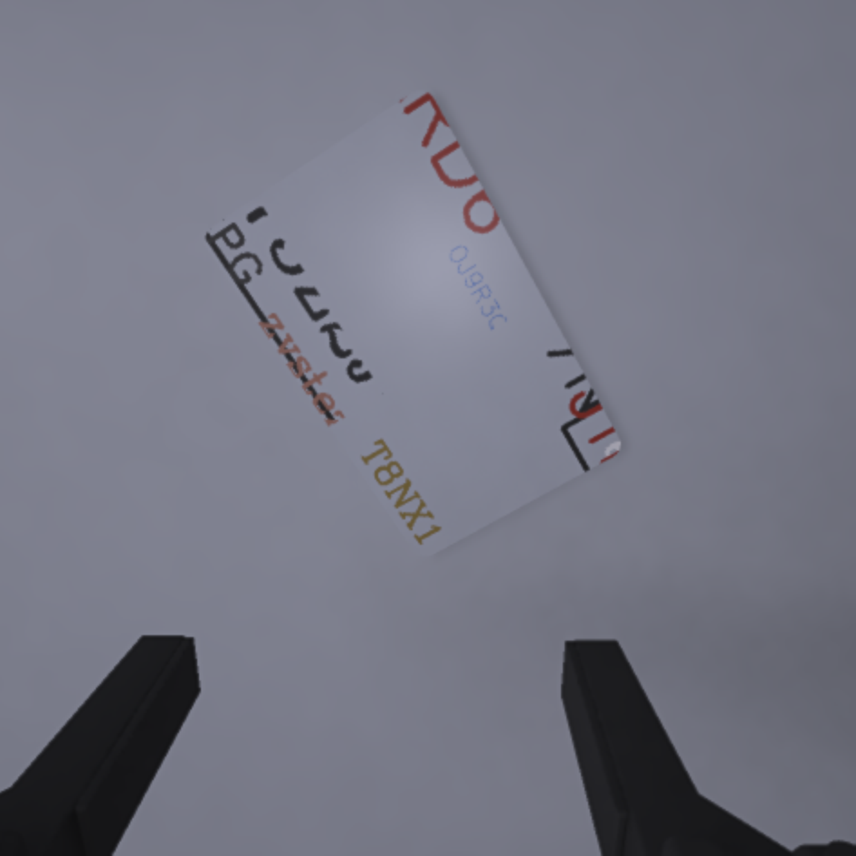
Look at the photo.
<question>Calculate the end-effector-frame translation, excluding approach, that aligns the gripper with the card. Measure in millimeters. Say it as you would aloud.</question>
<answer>right: five millimetres, then up: fifty-one millimetres</answer>
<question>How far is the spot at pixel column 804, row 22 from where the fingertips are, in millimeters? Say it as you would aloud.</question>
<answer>one hundred forty-one millimetres</answer>
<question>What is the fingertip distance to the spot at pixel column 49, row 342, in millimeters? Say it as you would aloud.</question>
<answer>ninety-eight millimetres</answer>
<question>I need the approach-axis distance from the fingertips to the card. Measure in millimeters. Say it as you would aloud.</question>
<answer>forty-two millimetres</answer>
